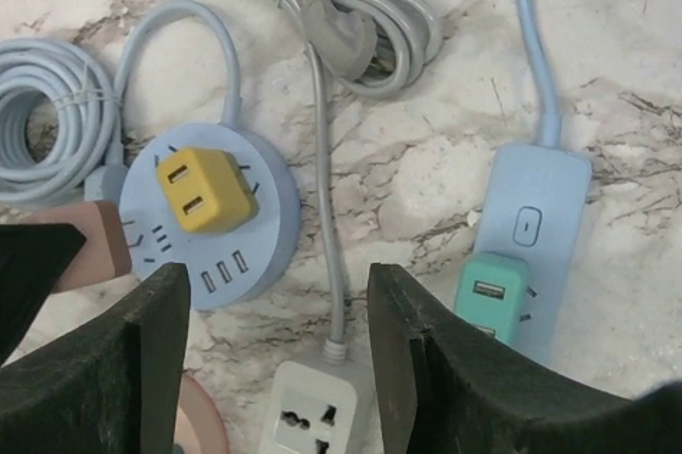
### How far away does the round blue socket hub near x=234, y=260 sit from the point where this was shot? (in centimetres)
approx. 34.9 cm

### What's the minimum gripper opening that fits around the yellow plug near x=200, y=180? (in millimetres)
approx. 42 mm

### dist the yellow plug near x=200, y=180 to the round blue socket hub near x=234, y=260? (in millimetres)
approx. 62 mm

